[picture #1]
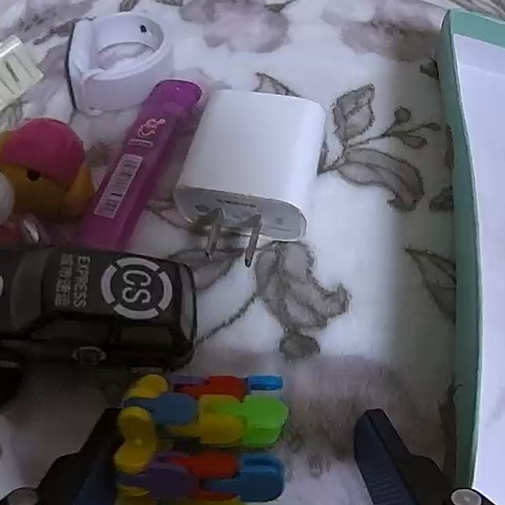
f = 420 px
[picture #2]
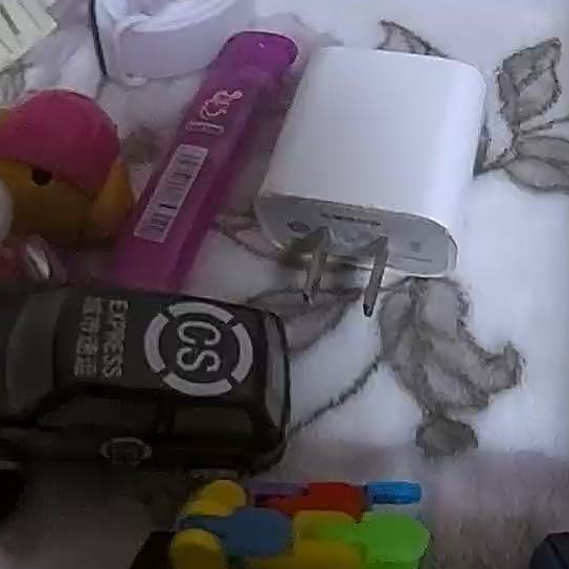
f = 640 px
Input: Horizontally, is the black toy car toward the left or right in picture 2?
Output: Left
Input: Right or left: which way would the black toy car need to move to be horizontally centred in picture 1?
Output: Right
